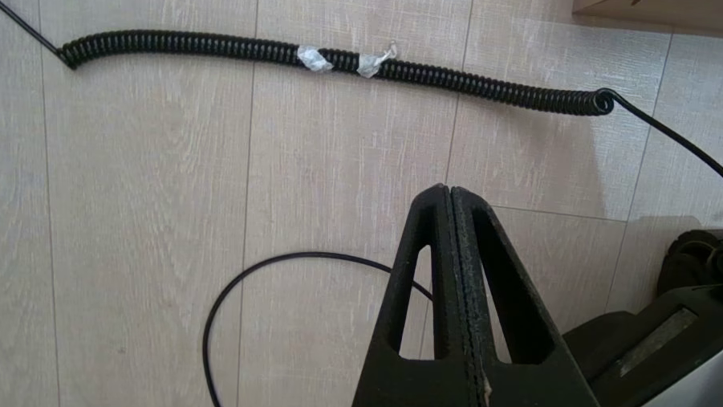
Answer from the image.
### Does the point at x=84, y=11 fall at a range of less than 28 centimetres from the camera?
No

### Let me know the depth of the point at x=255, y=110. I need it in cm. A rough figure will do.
52 centimetres

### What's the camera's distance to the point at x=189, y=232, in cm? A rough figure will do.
56 centimetres

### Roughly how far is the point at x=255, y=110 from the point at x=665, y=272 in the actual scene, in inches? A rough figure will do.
18 inches

